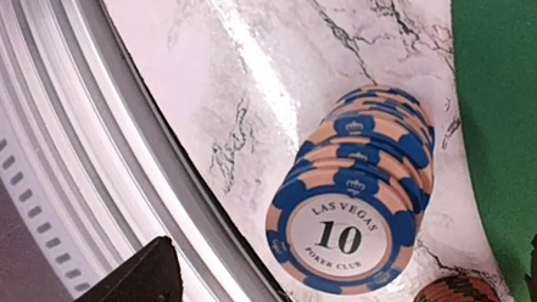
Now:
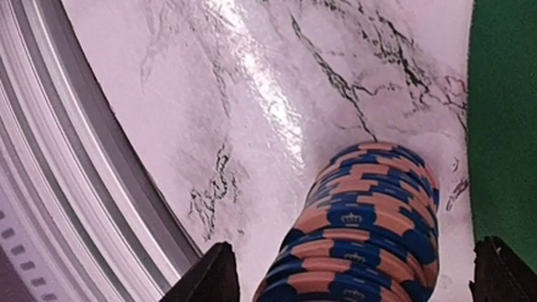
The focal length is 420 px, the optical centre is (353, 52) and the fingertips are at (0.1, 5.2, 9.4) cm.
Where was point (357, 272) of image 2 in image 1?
[360, 167]
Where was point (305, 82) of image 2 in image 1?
[312, 36]
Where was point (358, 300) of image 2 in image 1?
[359, 190]
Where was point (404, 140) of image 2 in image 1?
[401, 83]
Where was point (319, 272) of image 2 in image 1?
[327, 168]
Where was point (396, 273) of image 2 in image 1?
[394, 170]
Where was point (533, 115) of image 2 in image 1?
[512, 55]
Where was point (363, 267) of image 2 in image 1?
[365, 164]
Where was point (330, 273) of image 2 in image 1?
[336, 168]
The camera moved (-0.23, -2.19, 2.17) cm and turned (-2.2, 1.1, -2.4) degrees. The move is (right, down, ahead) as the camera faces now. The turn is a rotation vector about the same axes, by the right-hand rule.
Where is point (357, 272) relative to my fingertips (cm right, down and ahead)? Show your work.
Same point in image 1: (360, 167)
Lens distortion: too large to triangulate
Depth by eye ≈ 7.9 cm
Right of the camera ≈ 0.1 cm
Down from the camera ≈ 4.6 cm
From the fingertips = (right, down, depth) − fingertips = (0.1, 4.6, 7.9) − (0.1, 5.2, 9.4) = (0.0, -0.6, -1.5) cm
Between the fingers? maybe
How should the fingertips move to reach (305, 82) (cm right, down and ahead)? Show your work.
Same point in image 1: (312, 36)
Lens distortion: small
Without the rotation = (312, 36) rotated by (2.2, -1.1, 2.4) degrees = (305, 18)
Disparity in y = 18 − 82 = -64 px
Pixels from centre = 18 − 52 = -34 px
Depth = (focal length × move down − pixels from centre × move ahead) ÷ disparity = (420 × (-2.19) − (-34) × 2.17) ÷ (-64) = (-919.8 − (-73.78)) ÷ (-64) = -846.02 ÷ (-64) = 13.2 cm
Right of the camera = (x − centre x) × depth ÷ focal length = (305 − 353) × 13.2 ÷ 420 = -1.5 cm
Down from the camera = (y − centre y) × depth ÷ focal length = (82 − 52) × 13.2 ÷ 420 = 0.9 cm
From the fingertips = (right, down, depth) − fingertips = (-1.5, 0.9, 13.2) − (0.1, 5.2, 9.4) = (-1.6, -4.3, 3.8) cm
Between the fingers? no
